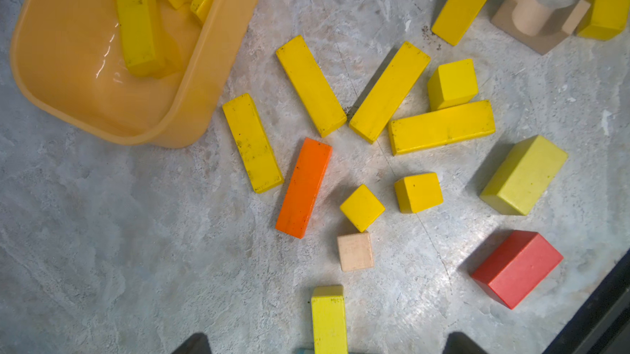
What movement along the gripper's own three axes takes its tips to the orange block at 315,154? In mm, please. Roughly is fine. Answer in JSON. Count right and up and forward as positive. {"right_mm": -11, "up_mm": 22, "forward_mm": 164}
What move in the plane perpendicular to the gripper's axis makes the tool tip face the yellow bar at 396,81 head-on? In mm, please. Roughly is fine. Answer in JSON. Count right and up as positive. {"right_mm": 66, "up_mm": 81}
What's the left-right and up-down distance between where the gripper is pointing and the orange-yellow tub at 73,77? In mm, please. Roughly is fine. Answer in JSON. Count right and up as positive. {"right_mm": -252, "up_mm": 85}
